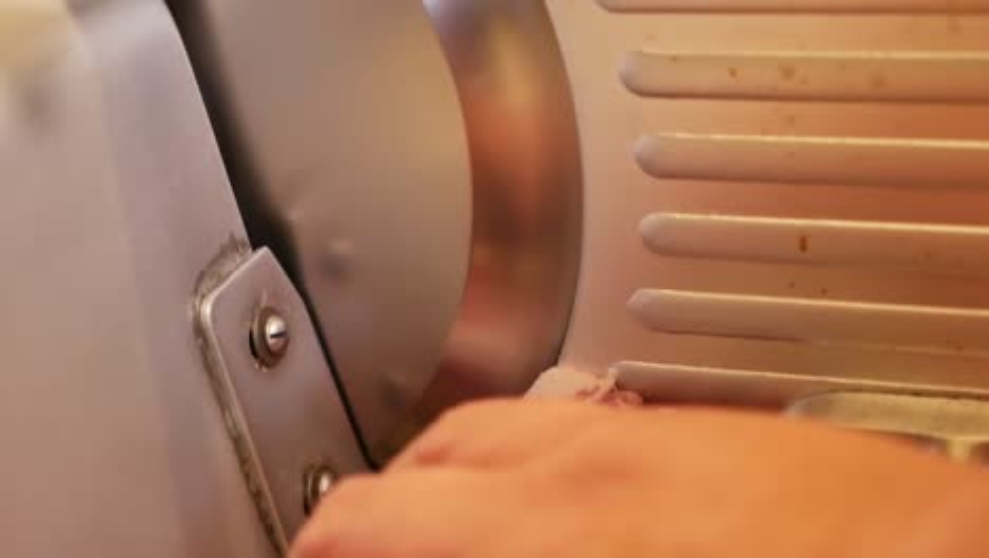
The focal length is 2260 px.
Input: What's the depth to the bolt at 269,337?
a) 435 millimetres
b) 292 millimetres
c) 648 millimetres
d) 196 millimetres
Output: a
